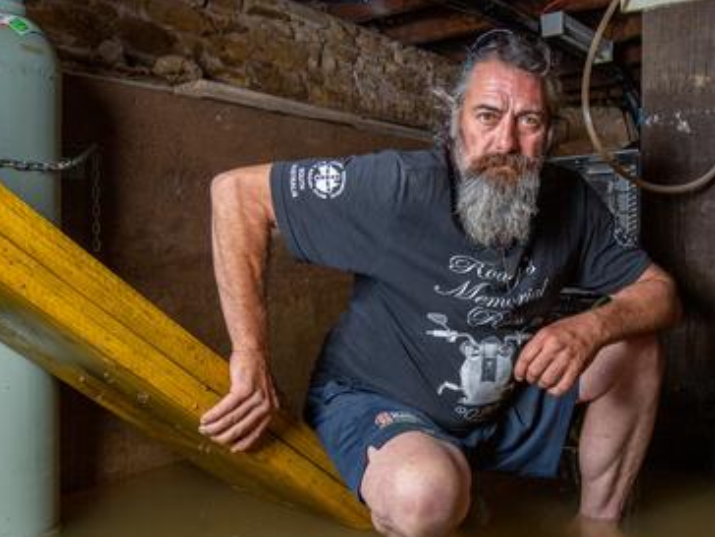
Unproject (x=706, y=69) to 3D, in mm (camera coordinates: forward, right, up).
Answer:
(1732, 952, 542)

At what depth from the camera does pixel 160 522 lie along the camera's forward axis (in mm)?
1764

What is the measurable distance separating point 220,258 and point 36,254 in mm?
328

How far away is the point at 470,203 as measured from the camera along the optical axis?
141 cm

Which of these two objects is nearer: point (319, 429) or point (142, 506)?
point (319, 429)

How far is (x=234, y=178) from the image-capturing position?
1.45m

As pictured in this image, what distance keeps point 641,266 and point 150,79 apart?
5.37 ft

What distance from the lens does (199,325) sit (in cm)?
234

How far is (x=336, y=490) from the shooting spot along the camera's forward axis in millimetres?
1515

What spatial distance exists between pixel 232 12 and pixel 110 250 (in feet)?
6.22

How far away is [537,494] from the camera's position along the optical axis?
1.82 metres

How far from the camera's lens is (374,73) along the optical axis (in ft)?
14.3

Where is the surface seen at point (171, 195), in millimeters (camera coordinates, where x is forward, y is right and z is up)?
(2270, -587, 237)

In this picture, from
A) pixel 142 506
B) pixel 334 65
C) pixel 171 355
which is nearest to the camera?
pixel 171 355

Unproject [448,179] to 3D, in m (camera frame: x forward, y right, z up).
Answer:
(1.47, 0.20, 0.20)

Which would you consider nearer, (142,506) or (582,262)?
(582,262)

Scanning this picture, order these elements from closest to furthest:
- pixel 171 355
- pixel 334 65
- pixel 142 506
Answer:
1. pixel 171 355
2. pixel 142 506
3. pixel 334 65

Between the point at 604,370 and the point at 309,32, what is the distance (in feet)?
9.82

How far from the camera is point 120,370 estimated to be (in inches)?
52.1

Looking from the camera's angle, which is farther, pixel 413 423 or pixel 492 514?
pixel 492 514

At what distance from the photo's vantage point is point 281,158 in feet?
8.66

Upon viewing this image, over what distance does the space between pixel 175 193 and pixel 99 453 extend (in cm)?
80

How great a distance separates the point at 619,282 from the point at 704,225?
0.43 m
